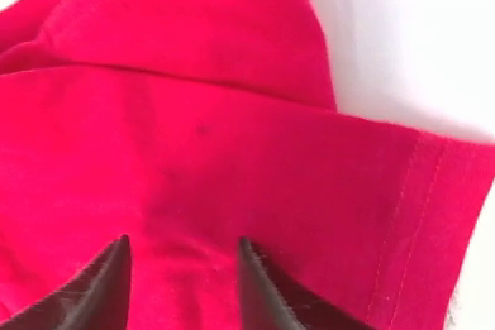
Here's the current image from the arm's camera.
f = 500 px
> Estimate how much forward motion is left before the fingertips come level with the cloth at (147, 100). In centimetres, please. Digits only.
3.2
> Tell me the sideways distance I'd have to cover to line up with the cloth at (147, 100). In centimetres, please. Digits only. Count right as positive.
-1.0
